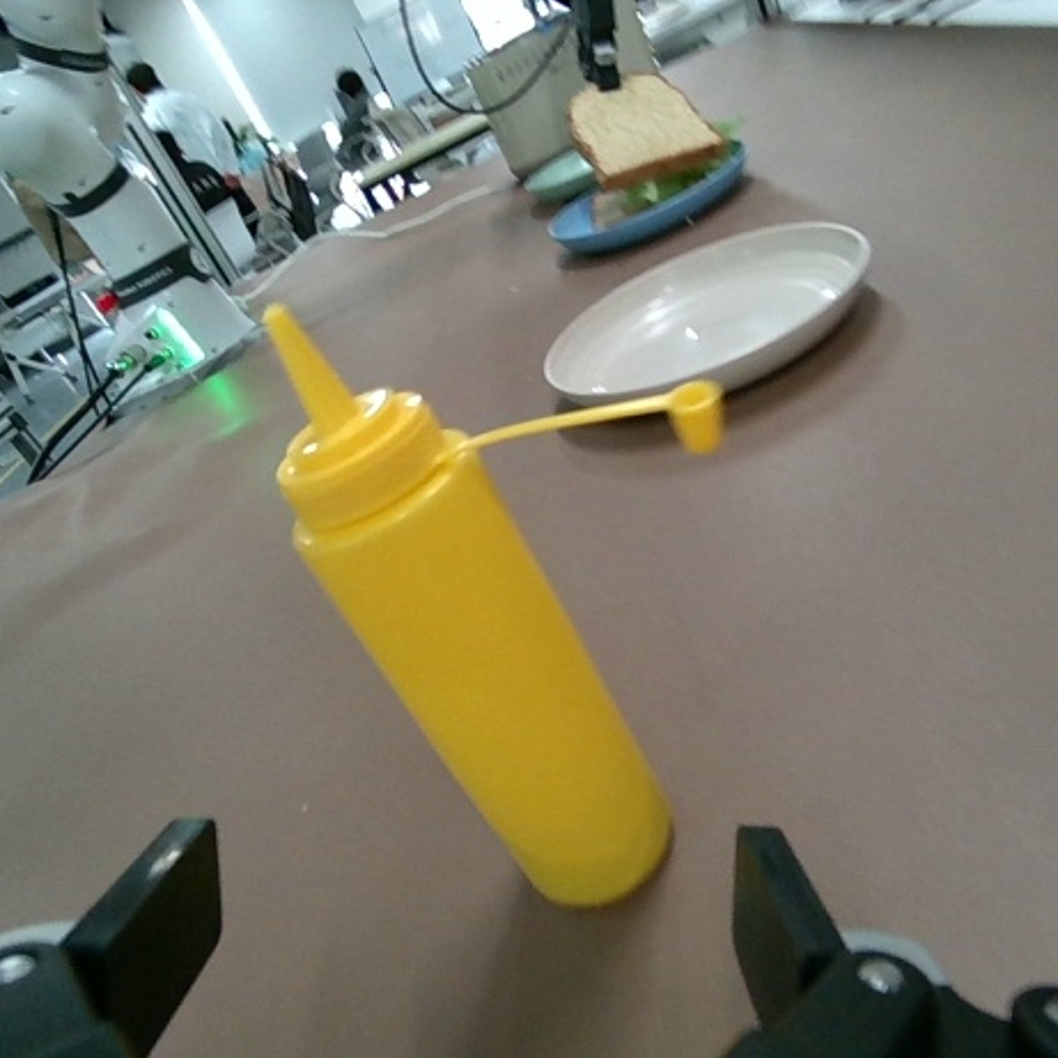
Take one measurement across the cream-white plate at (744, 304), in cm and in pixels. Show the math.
True size ≈ 19.2 cm
Opposite edges: (553, 386), (869, 255)
Size in pixels = sqrt((869 - 553)^2 + (386 - 255)^2) = 342 px
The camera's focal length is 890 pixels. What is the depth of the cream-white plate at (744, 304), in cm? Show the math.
Distance = focal length * true size / size in pixels = 890 * 19.2 / 342 = 50.0 cm
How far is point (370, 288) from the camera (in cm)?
114.3
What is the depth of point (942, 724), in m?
0.250
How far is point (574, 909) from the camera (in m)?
0.255
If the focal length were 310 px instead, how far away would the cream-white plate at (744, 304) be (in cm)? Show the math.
Distance = focal length * true size / size in pixels = 310 * 19.2 / 342 = 17.4 cm
